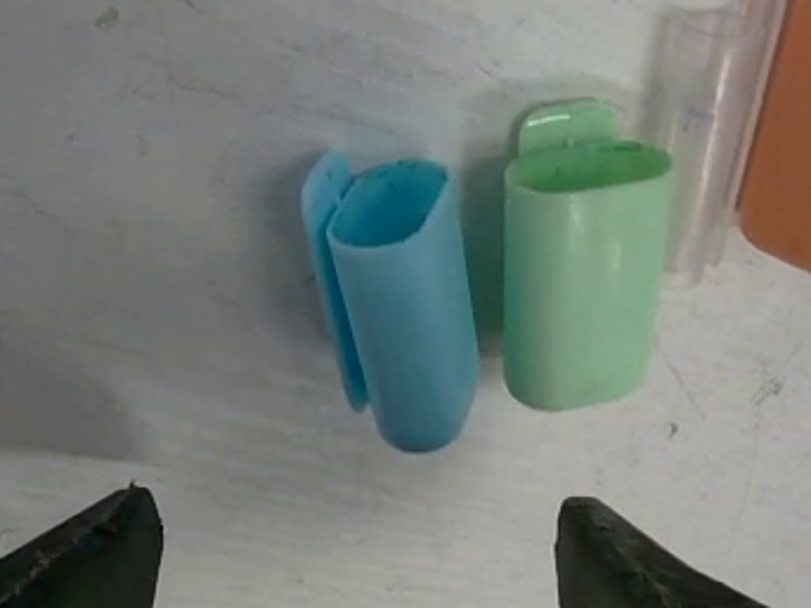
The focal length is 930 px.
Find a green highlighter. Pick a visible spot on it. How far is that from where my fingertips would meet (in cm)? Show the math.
Where the fingertips would meet: at (353, 516), depth ≈ 14.9 cm
Green highlighter: at (585, 190), depth ≈ 12.5 cm
Forward = object depth - fingertip depth = 12.5 - 14.9 = -2.4 cm
Right of the fingertips ≈ 3.2 cm
Down from the fingertips ≈ -4.6 cm
Straight-line distance = √(forward² + right² + down²) = √((-2.4)² + 3.2² + (-4.6)²) = 6.1 cm
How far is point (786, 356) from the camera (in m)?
0.175
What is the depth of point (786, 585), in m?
0.224
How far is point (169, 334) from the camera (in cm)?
14.6
